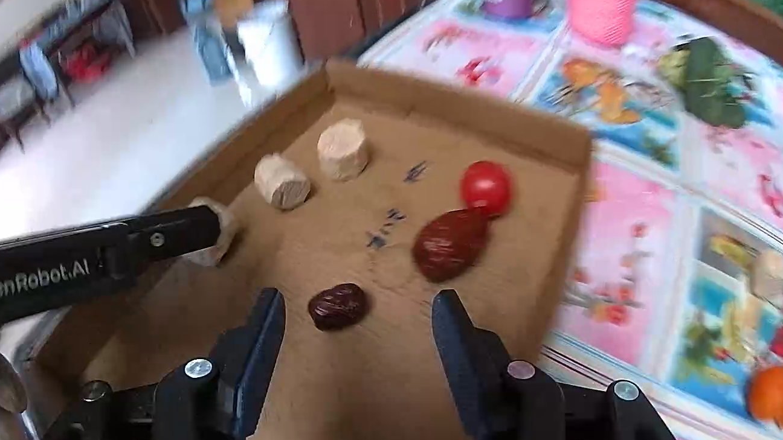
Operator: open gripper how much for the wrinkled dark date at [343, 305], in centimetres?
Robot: I'd estimate 2.7 centimetres.
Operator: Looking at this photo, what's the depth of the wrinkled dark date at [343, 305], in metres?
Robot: The wrinkled dark date at [343, 305] sits about 0.160 metres away.
